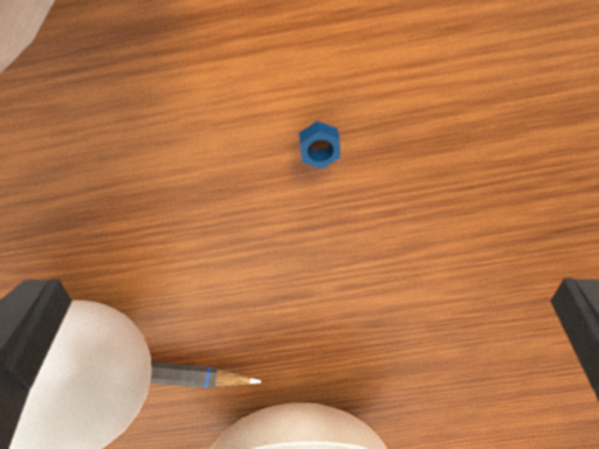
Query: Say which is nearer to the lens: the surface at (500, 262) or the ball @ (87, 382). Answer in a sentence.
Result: Of the two, the surface at (500, 262) and the ball @ (87, 382), the one nearest the camera is the ball @ (87, 382).
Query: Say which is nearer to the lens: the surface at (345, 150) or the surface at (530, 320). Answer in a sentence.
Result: Of the two, the surface at (345, 150) and the surface at (530, 320), the one nearest the camera is the surface at (345, 150).
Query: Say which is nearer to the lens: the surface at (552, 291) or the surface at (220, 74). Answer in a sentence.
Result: Of the two, the surface at (552, 291) and the surface at (220, 74), the one nearest the camera is the surface at (220, 74).
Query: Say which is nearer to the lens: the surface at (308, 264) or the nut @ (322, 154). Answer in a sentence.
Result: Of the two, the surface at (308, 264) and the nut @ (322, 154), the one nearest the camera is the nut @ (322, 154).
